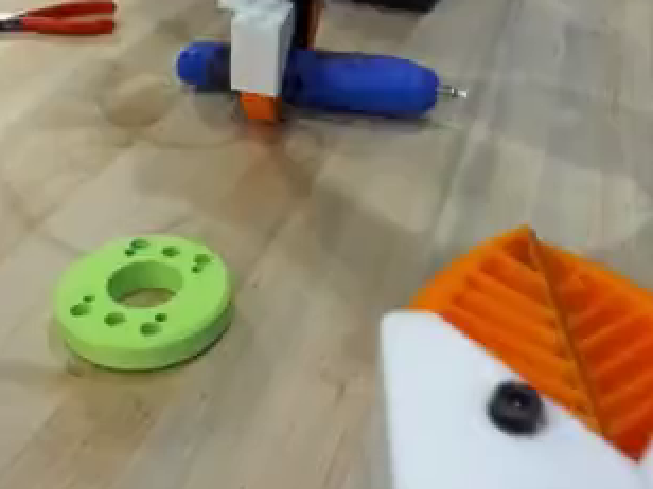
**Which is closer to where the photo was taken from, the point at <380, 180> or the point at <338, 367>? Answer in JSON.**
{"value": "point at <338, 367>"}

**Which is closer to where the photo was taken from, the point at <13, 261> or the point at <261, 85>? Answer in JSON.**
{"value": "point at <13, 261>"}

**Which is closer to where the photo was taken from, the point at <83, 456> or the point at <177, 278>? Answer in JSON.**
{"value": "point at <83, 456>"}

